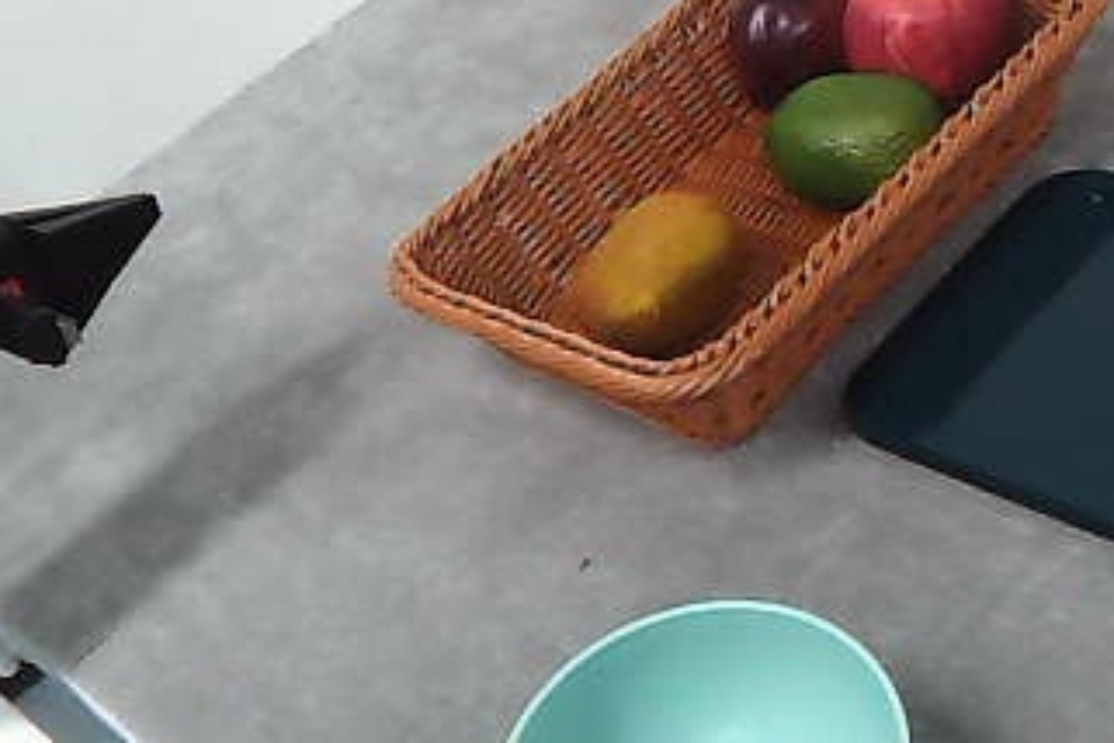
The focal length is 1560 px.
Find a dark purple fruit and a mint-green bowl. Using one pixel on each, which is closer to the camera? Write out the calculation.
Dark purple fruit: pixel (782, 29), depth: about 68.1 cm
Mint-green bowl: pixel (775, 713), depth: about 47.8 cm
Depths: 47.8 < 68.1
Closer to the camera: mint-green bowl
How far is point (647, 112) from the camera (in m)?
0.709
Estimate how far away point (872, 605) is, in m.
0.522
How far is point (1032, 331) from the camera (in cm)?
58.6
